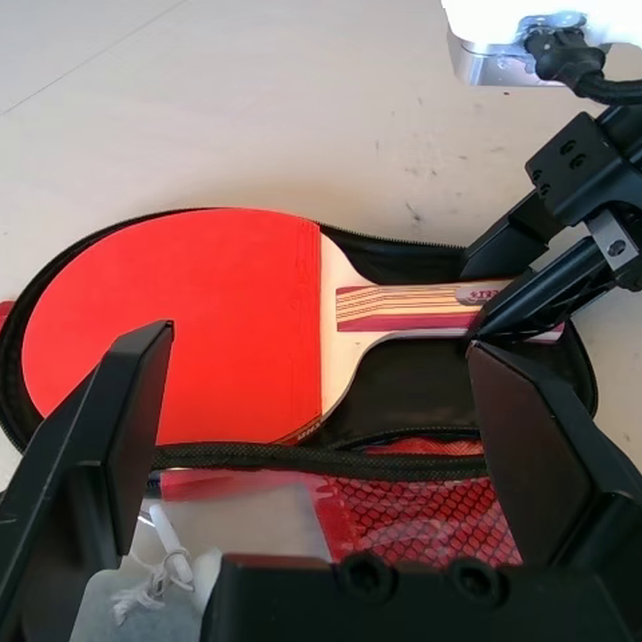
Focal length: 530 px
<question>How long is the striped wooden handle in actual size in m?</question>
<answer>The maximum extent of the striped wooden handle is roughly 0.066 m.</answer>
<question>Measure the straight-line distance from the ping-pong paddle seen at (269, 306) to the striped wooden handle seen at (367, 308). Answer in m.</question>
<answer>The straight-line distance between the ping-pong paddle seen at (269, 306) and the striped wooden handle seen at (367, 308) is 0.046 m.</answer>
